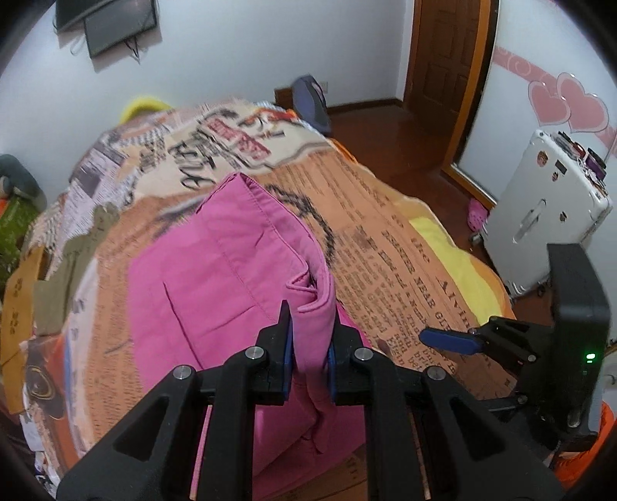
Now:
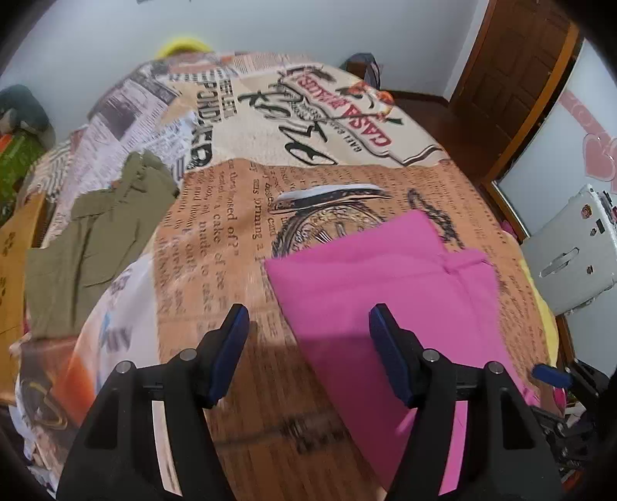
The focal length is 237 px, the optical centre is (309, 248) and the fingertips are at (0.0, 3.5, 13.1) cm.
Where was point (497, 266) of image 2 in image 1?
[363, 226]
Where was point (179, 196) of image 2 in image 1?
[114, 227]
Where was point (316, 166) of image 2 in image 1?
[198, 189]
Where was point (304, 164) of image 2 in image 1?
[190, 189]
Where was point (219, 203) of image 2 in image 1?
[131, 224]
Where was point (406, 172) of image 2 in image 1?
[272, 172]
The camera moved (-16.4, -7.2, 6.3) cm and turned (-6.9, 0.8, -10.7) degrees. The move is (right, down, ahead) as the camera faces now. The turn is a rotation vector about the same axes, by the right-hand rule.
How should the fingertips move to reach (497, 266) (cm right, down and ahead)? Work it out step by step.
Same point in image 1: (363, 226)
Lens distortion: too large to triangulate
Depth by eye ≈ 22.7 cm
Right of the camera ≈ 23.5 cm
Down from the camera ≈ 2.2 cm
Offset = (right, down, depth) − fingertips = (23.5, 2.2, 22.7) − (0.0, 3.5, 13.1) = (23.5, -1.3, 9.6) cm
Between the fingers? no
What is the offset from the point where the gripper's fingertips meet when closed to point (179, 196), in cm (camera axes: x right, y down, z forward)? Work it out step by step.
Same point in image 1: (114, 227)
Lens distortion: too large to triangulate
Depth by eye ≈ 18.6 cm
Right of the camera ≈ -11.6 cm
Down from the camera ≈ -4.7 cm
Offset = (right, down, depth) − fingertips = (-11.6, -4.7, 18.6) − (0.0, 3.5, 13.1) = (-11.6, -8.2, 5.5) cm
Between the fingers? no
